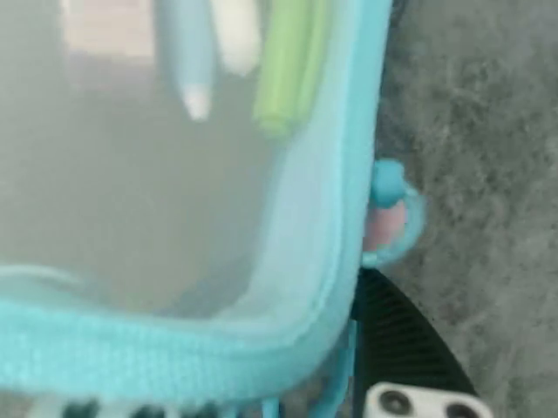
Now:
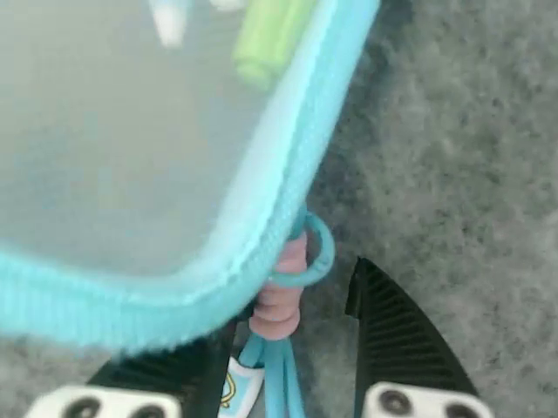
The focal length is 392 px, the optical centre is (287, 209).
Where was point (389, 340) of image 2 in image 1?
on the gripper
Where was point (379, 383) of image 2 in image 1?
on the gripper
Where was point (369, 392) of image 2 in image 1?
on the gripper
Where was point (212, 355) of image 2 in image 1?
on the gripper
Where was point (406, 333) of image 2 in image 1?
on the gripper
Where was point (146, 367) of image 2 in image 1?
on the gripper
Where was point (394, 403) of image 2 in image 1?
on the gripper
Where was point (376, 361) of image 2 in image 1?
on the gripper
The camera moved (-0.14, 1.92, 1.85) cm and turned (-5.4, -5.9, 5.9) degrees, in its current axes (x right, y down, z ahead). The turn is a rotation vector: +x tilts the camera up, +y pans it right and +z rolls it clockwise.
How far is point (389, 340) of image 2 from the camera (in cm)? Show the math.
Same point in image 1: it moves with the camera, so can't triangulate
Estimated depth: about 9.3 cm
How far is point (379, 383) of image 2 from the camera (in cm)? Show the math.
Same point in image 1: it moves with the camera, so can't triangulate
Estimated depth: about 8.0 cm
